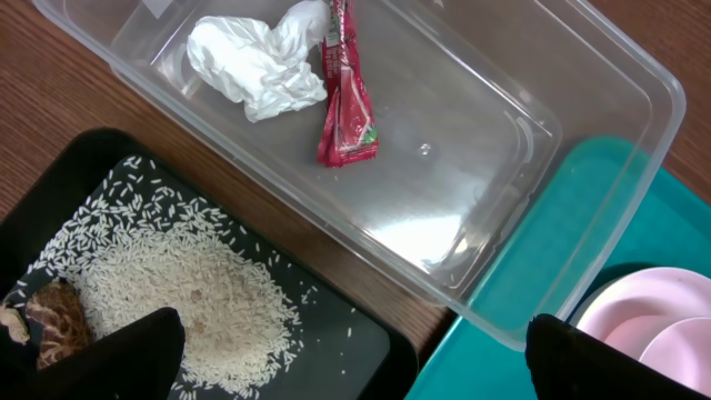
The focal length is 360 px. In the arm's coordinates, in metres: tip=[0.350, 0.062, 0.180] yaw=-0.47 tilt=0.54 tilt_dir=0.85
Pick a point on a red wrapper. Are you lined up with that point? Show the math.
Red wrapper: at (344, 100)
Going straight down, the gripper lands at: (318, 261)
Gap right in the image ≈ 0.014 m
Gap up in the image ≈ 0.114 m
Image right, in the arm's axes = (cos(yaw), sin(yaw)) = (cos(-0.47), sin(-0.47)) = (0.892, -0.453)
Image up, in the arm's axes = (-sin(yaw), cos(yaw)) = (0.453, 0.892)
Move = gap right × image right + gap up × image up = 0.014 × (0.892, -0.453) + 0.114 × (0.453, 0.892) = (0.064, 0.095) m
Target = tip + move = (0.350, 0.062) + (0.064, 0.095) = (0.414, 0.157) m
Length of the move = √(0.064² + 0.095²) = 0.115 m
Lined up (within 0.02 m)? 0.115 ≥ 0.02, so no
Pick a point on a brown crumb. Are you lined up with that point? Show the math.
Brown crumb: at (50, 322)
Going straight down, the gripper lands at: (318, 261)
Gap right in the image ≈ -0.170 m
Gap up in the image ≈ -0.037 m
Image right, in the arm's axes = (cos(yaw), sin(yaw)) = (cos(-0.47), sin(-0.47)) = (0.892, -0.453)
Image up, in the arm's axes = (-sin(yaw), cos(yaw)) = (0.453, 0.892)
Move = gap right × image right + gap up × image up = -0.170 × (0.892, -0.453) + (-0.037) × (0.453, 0.892) = (-0.168, 0.044) m
Target = tip + move = (0.350, 0.062) + (-0.168, 0.044) = (0.182, 0.106) m
Length of the move = √((-0.168)² + 0.044²) = 0.174 m
Lined up (within 0.02 m)? 0.174 ≥ 0.02, so no
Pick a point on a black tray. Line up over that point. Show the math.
Black tray: at (367, 356)
Going straight down, the gripper lands at: (318, 261)
Gap right in the image ≈ 0.038 m
Gap up in the image ≈ -0.073 m
Image right, in the arm's axes = (cos(yaw), sin(yaw)) = (cos(-0.47), sin(-0.47)) = (0.892, -0.453)
Image up, in the arm's axes = (-sin(yaw), cos(yaw)) = (0.453, 0.892)
Move = gap right × image right + gap up × image up = 0.038 × (0.892, -0.453) + (-0.073) × (0.453, 0.892) = (0.001, -0.082) m
Target = tip + move = (0.350, 0.062) + (0.001, -0.082) = (0.351, -0.020) m
Length of the move = √(0.001² + (-0.082)²) = 0.082 m
Lined up to begin with (within 0.02 m)? 0.082 ≥ 0.02, so no
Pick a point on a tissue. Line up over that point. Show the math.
Tissue: at (261, 61)
Going straight down, the gripper lands at: (318, 261)
Gap right in the image ≈ -0.040 m
Gap up in the image ≈ 0.128 m
Image right, in the arm's axes = (cos(yaw), sin(yaw)) = (cos(-0.47), sin(-0.47)) = (0.892, -0.453)
Image up, in the arm's axes = (-sin(yaw), cos(yaw)) = (0.453, 0.892)
Move = gap right × image right + gap up × image up = -0.040 × (0.892, -0.453) + 0.128 × (0.453, 0.892) = (0.022, 0.132) m
Target = tip + move = (0.350, 0.062) + (0.022, 0.132) = (0.372, 0.194) m
Length of the move = √(0.022² + 0.132²) = 0.134 m
Lined up to begin with (within 0.02 m)? 0.134 ≥ 0.02, so no
